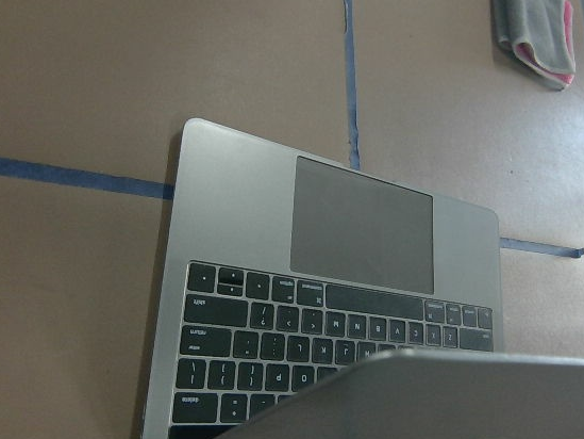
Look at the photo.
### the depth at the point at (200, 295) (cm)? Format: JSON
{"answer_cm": 30.2}

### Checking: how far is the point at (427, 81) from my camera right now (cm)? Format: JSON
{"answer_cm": 46.8}

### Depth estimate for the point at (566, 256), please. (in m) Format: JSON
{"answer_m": 0.525}

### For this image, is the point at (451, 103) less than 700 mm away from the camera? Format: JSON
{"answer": true}

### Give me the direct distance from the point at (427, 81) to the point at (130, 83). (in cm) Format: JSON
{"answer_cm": 27.8}

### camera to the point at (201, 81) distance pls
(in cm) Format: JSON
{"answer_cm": 34.4}

